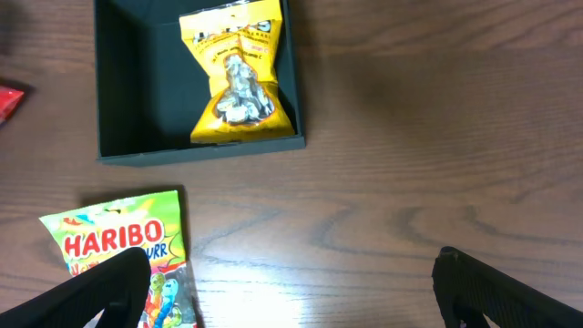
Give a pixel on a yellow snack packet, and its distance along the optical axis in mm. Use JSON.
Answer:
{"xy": [236, 77], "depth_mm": 317}

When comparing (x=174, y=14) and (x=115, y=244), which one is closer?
(x=115, y=244)

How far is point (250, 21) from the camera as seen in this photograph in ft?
1.04

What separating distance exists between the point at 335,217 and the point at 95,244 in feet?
0.87

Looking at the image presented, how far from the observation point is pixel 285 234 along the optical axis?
0.34 meters

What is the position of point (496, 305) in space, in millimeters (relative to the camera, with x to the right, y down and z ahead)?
(47, 32, 66)

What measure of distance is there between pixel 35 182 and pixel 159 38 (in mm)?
237

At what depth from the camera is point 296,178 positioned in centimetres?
34.2

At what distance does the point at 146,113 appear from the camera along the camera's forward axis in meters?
0.36

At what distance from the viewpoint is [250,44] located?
1.023ft

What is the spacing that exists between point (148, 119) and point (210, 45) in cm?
12.4

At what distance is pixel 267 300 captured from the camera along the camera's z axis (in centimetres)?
33.3

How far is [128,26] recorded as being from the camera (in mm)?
347

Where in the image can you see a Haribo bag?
(119, 246)

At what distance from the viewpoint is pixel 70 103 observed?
0.37 meters

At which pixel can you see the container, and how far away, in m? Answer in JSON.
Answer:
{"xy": [146, 91], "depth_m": 0.362}

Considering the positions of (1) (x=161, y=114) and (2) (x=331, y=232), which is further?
(1) (x=161, y=114)

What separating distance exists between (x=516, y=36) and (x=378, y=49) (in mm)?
159

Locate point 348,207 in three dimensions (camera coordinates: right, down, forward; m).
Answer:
(0.068, 0.050, 0.335)

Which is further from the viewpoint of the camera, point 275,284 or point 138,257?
point 275,284

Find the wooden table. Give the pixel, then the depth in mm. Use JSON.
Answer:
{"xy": [411, 137], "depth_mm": 337}
